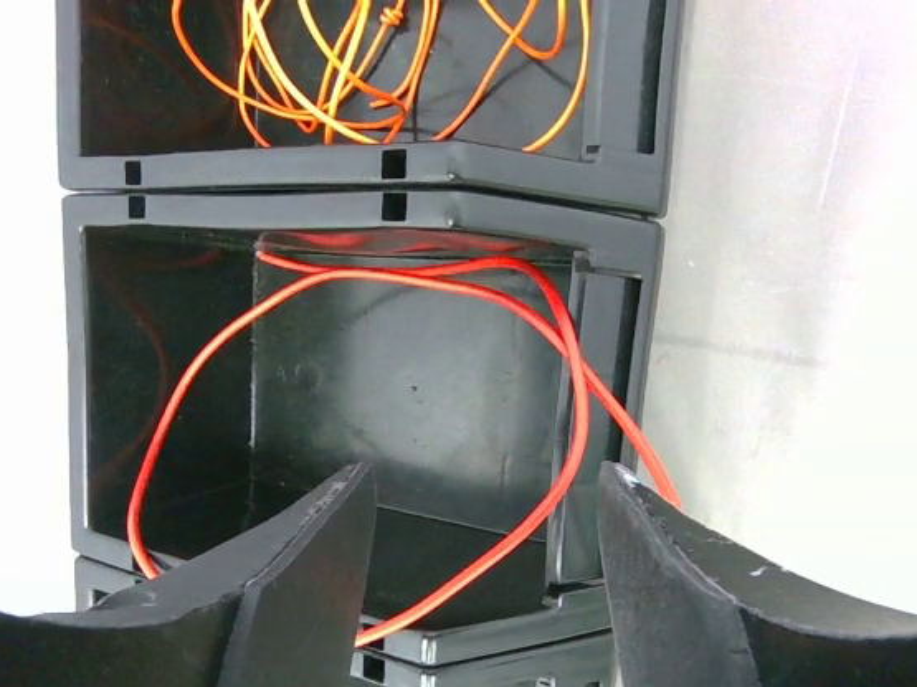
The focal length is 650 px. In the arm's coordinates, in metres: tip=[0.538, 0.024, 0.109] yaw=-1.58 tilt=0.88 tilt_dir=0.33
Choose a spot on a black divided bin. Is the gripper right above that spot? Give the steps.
Black divided bin: pixel (144, 124)
Going straight down, the gripper lands at: (574, 440)
Error right in the picture: about -0.132 m
Error up in the picture: about 0.108 m
Picture right, in the arm's axes = (cos(yaw), sin(yaw)) = (cos(-1.58), sin(-1.58)) = (-0.009, -1.000)
Picture up, in the arm's axes = (-sin(yaw), cos(yaw)) = (1.000, -0.009)
Move = error right * picture right + error up * picture up = -0.132 * (-0.009, -1.000) + 0.108 * (1.000, -0.009) = (0.109, 0.131) m
New position = tip + move = (0.538, 0.024) + (0.109, 0.131) = (0.647, 0.155) m
Distance to move = sqrt(0.109^2 + 0.131^2) = 0.170 m
Lined up (within 0.02 m)? 0.170 >= 0.02, so no
